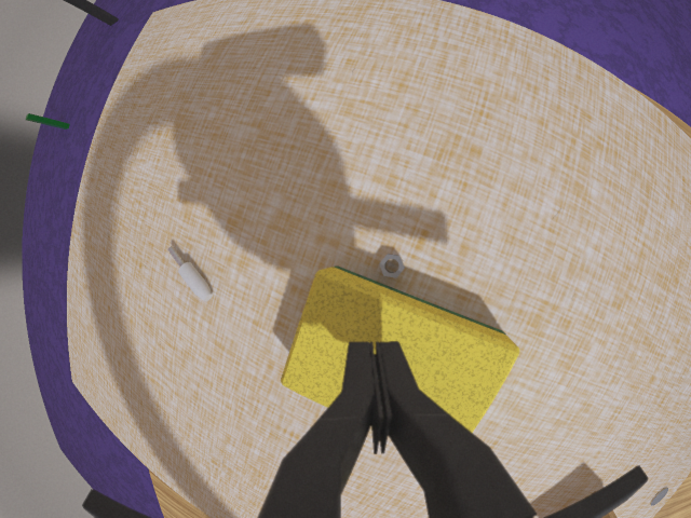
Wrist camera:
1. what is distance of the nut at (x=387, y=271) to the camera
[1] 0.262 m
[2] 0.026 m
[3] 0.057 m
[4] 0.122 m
4
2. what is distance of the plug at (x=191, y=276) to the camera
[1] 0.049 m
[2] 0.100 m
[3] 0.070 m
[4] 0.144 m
4
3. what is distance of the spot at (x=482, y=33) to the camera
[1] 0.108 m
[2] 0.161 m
1
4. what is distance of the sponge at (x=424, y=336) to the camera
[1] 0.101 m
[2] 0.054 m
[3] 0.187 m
1
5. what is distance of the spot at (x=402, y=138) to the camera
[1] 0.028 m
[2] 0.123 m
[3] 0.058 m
2
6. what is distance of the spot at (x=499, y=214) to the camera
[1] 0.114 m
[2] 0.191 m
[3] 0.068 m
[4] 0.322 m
1
